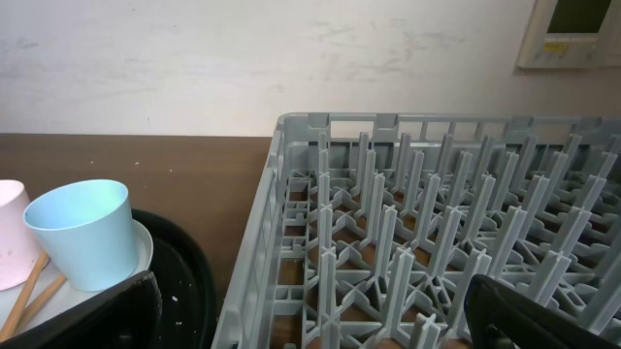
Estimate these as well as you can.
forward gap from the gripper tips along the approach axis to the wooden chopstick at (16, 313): 4.1 inches
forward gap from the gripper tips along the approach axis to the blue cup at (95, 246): 5.5 inches
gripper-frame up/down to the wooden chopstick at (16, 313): Down by 5.1 inches
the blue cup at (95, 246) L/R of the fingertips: Left
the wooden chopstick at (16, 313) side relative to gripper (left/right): Left
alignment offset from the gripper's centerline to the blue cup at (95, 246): Left by 7.0 inches; down by 3.7 inches
